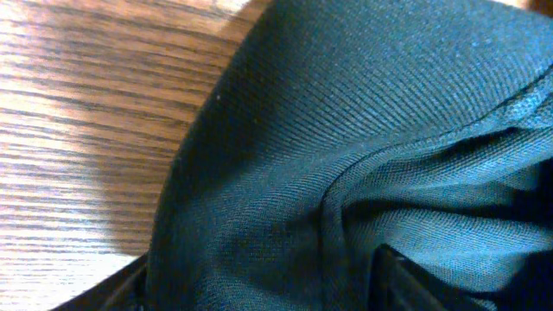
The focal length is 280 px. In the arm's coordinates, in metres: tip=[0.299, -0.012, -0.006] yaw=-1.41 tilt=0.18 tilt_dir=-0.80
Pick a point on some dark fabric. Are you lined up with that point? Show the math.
Dark fabric: pixel (369, 139)
Spot straight below the gripper: (274, 255)
Offset right in the picture ≈ 0.021 m
Offset up in the picture ≈ 0.044 m
Picture right, in the arm's axes = (cos(yaw), sin(yaw)) = (cos(-1.41), sin(-1.41)) = (0.160, -0.987)
Picture up, in the arm's axes = (-sin(yaw), cos(yaw)) = (0.987, 0.160)
Move = offset right × picture right + offset up × picture up = 0.021 × (0.160, -0.987) + 0.044 × (0.987, 0.160) = (0.047, -0.014) m
Goal = tip + move = (0.299, -0.012) + (0.047, -0.014) = (0.346, -0.026) m
Length of the move = √(0.047² + (-0.014)²) = 0.049 m
Lined up (within 0.02 m)? 0.049 ≥ 0.02, so no
